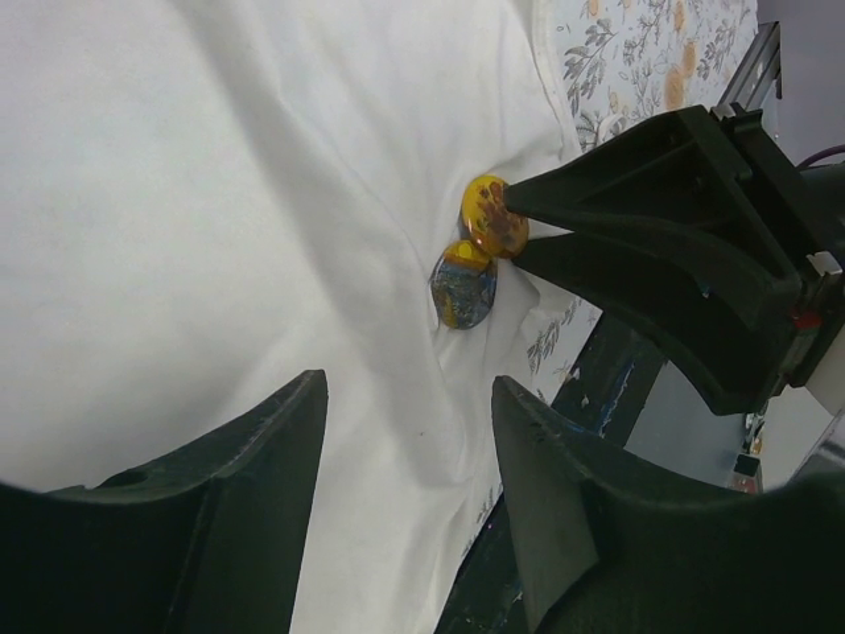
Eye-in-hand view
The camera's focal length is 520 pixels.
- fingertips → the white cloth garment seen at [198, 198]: 9.0 cm
